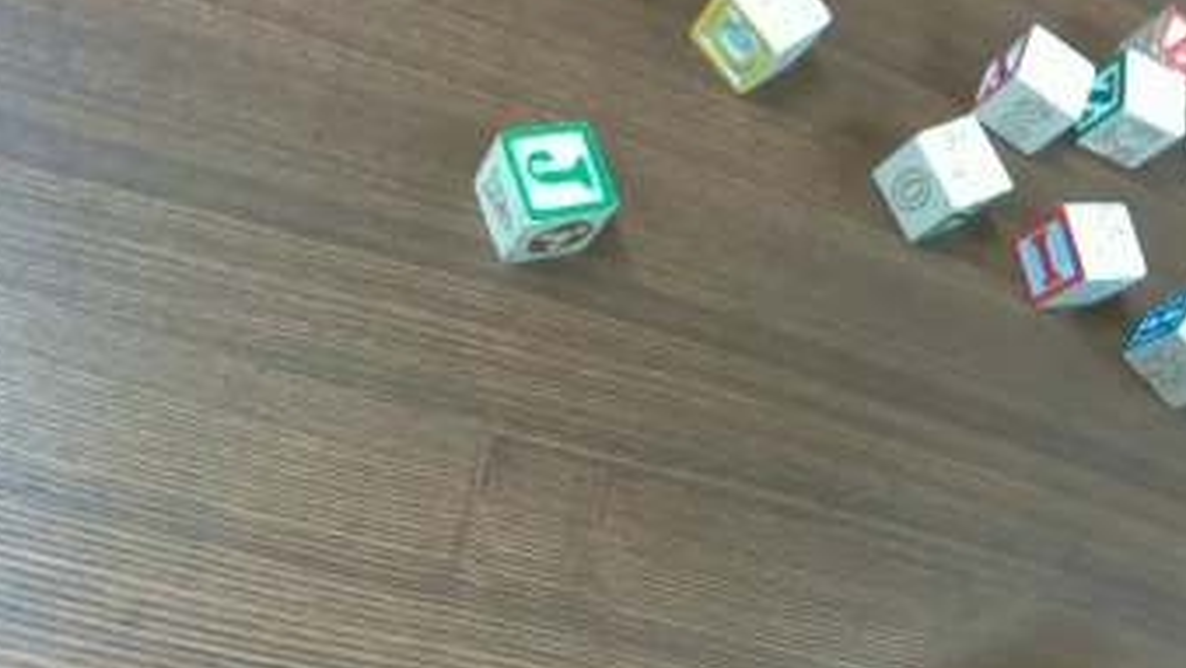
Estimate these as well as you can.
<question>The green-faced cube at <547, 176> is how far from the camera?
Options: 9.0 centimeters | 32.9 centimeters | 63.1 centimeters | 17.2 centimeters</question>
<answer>32.9 centimeters</answer>
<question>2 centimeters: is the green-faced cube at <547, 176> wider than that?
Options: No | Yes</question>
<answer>Yes</answer>
